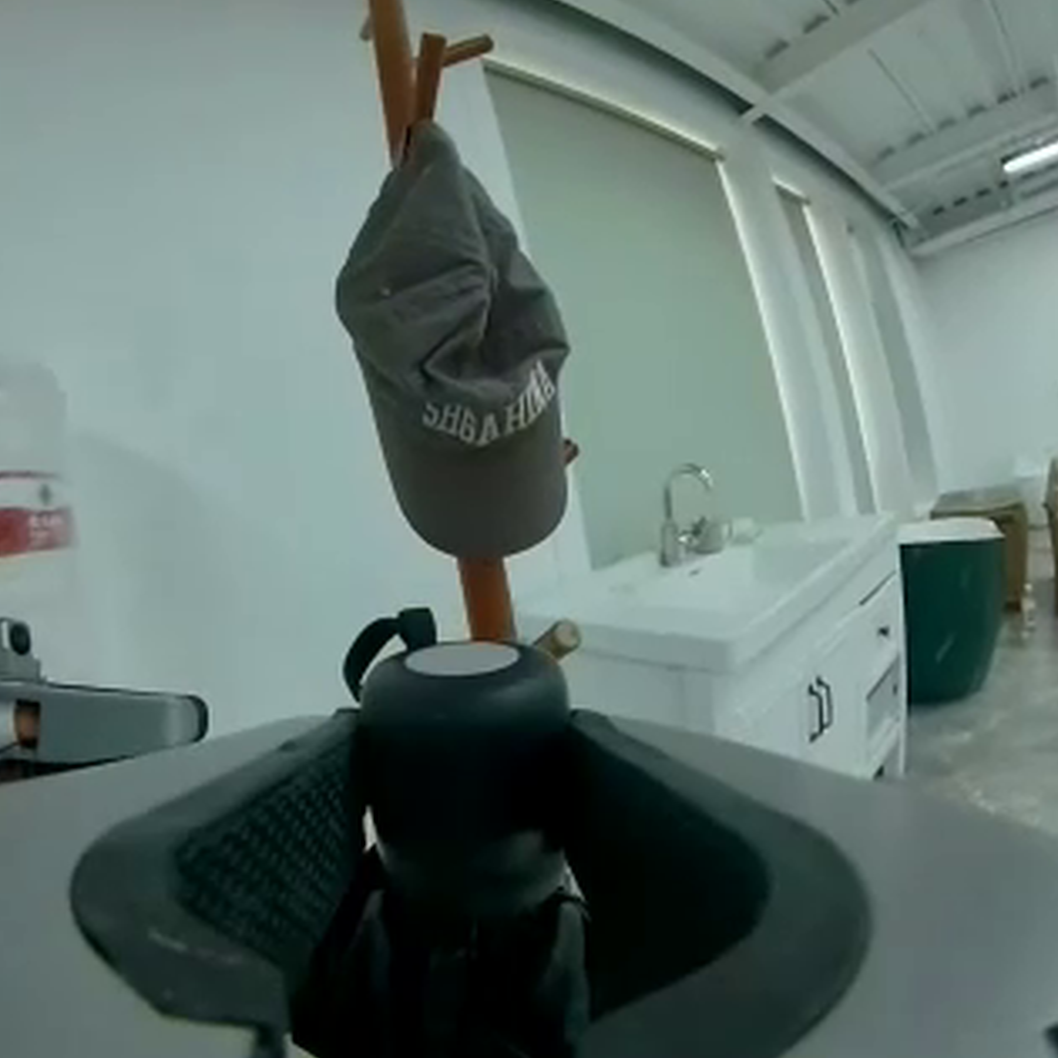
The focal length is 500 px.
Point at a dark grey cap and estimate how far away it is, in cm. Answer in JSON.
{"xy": [451, 324], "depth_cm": 24.5}
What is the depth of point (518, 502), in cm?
31.9
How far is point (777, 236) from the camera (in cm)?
213.0
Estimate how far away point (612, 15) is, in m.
1.496
